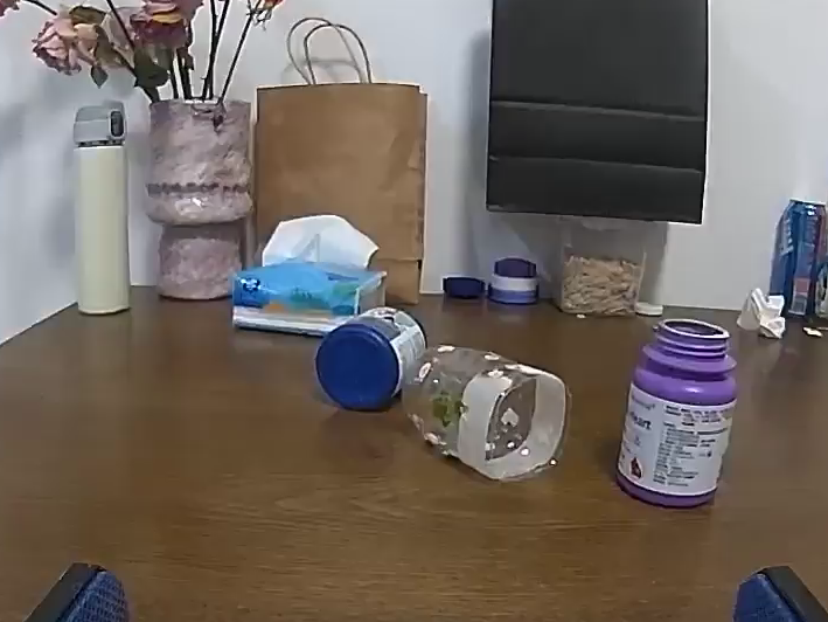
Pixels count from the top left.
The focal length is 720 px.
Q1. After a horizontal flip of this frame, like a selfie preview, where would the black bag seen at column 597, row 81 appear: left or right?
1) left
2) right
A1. 1

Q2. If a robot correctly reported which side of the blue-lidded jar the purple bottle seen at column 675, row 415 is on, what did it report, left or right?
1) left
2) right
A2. 2

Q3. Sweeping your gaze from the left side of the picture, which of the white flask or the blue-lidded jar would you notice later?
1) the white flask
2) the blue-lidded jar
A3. 2

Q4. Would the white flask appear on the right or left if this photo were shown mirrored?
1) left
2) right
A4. 2

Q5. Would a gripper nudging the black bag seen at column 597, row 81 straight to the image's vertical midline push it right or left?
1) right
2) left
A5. 2

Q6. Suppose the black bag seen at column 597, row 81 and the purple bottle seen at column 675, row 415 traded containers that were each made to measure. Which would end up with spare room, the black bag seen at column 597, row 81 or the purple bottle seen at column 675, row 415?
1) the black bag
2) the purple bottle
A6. 2

